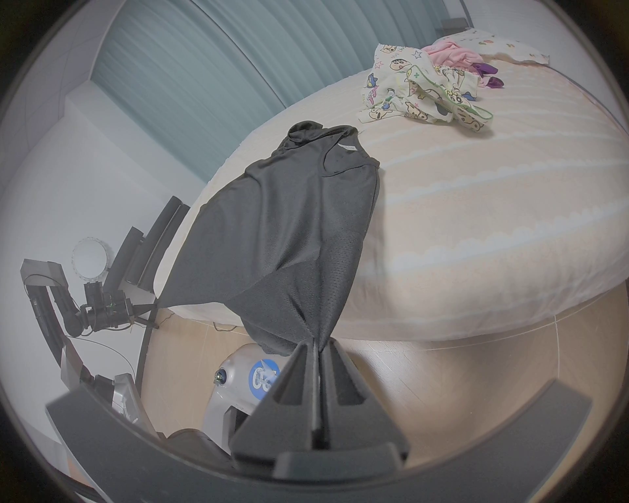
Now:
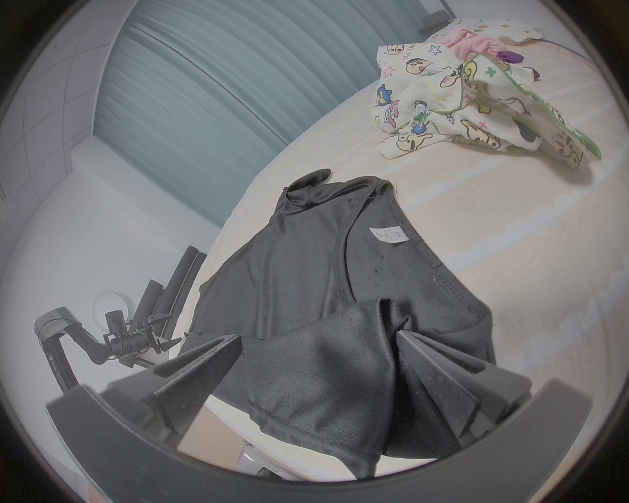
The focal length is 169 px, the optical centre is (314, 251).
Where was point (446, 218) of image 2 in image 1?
[381, 149]
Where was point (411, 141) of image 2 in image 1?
[378, 113]
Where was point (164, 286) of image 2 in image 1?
[145, 234]
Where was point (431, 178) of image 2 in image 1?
[382, 133]
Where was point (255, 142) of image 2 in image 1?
[255, 101]
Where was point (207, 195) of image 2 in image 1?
[197, 147]
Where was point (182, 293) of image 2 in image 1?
[163, 243]
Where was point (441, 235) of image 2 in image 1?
[376, 155]
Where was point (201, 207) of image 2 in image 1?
[189, 158]
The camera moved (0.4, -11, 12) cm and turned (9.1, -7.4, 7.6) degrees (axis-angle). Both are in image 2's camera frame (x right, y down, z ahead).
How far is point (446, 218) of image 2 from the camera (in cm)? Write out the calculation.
Same point in image 1: (381, 149)
Lens distortion: too large to triangulate
Estimated depth ≈ 12.2 cm
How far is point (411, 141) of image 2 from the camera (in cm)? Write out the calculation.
Same point in image 1: (378, 113)
Lens distortion: too large to triangulate
Estimated depth ≈ 18.2 cm
